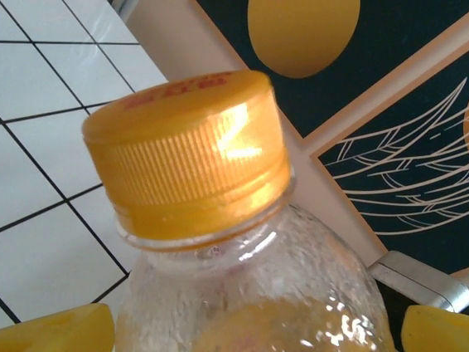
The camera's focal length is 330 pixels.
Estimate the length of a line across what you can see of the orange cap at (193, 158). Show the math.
True size: about 4.5 cm
Endpoints: (101, 180), (282, 137)
Size in pixels = sqrt((282 - 101)^2 + (180 - 137)^2) = 186 px
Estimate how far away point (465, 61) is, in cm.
44.9
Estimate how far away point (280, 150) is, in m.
0.083
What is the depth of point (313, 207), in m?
0.628
